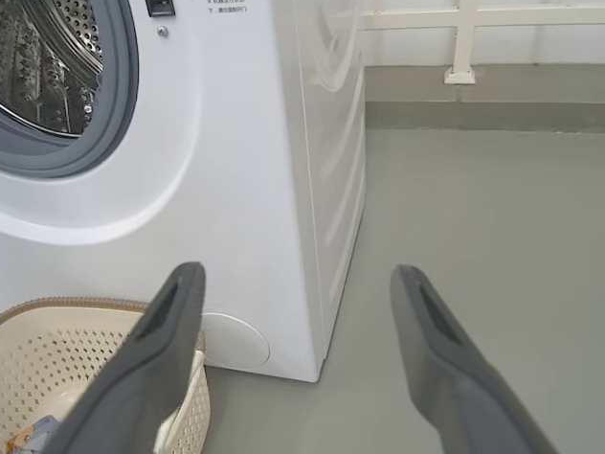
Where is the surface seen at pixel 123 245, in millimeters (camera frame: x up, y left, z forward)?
(-20, 191, 491)

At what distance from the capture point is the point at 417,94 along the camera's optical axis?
1.01 m

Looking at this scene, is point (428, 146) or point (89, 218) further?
point (428, 146)

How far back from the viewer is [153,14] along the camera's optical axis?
0.34m

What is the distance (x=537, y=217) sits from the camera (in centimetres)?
76.9

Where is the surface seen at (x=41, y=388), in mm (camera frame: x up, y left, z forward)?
(-207, 334, 592)

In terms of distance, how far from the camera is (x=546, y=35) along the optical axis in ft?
3.42

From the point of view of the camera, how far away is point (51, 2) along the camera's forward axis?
0.62m

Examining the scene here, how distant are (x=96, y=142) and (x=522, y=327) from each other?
544 mm

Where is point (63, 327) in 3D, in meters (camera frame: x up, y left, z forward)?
(-0.124, 0.296, 0.573)

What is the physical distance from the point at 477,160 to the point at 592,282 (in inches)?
13.40

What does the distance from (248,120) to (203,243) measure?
151mm

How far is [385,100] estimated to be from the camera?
1.01m

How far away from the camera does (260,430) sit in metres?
0.54

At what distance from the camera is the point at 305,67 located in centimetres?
38.7

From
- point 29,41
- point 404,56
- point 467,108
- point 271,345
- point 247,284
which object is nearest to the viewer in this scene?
point 247,284

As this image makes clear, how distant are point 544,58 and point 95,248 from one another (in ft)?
3.44

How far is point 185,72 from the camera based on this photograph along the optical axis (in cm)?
36.5

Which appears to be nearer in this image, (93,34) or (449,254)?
(93,34)

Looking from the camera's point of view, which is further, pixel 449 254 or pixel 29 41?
pixel 449 254

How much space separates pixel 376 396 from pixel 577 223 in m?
0.44

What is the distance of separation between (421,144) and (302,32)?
0.68 m

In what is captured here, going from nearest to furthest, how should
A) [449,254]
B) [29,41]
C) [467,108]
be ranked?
1. [29,41]
2. [449,254]
3. [467,108]
